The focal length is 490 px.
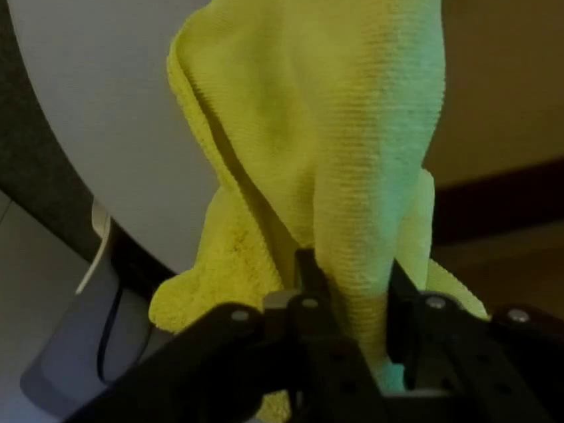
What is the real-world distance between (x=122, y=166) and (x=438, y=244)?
0.452 m

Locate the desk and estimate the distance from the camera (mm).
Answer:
[108, 78], 590 mm

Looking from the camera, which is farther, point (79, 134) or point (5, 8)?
point (5, 8)

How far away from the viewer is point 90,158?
69.8 cm

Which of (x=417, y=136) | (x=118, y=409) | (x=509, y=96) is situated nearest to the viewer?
(x=118, y=409)

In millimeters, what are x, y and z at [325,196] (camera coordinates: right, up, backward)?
(13, 4, -145)

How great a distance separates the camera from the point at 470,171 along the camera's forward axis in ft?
1.920

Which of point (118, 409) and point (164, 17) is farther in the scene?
point (164, 17)

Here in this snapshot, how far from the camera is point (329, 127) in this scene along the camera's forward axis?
0.138 metres

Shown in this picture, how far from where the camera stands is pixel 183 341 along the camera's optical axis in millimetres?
108

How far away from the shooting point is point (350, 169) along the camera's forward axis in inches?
5.45

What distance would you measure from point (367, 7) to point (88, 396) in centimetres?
107.8

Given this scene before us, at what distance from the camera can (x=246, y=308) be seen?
0.400 feet

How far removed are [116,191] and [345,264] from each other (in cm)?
65.5

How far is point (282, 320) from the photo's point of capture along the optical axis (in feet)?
0.417

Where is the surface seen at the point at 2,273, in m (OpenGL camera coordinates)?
(-1.069, -0.237, -1.820)

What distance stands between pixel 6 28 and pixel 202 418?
1.726 metres

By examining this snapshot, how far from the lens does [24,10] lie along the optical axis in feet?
1.773
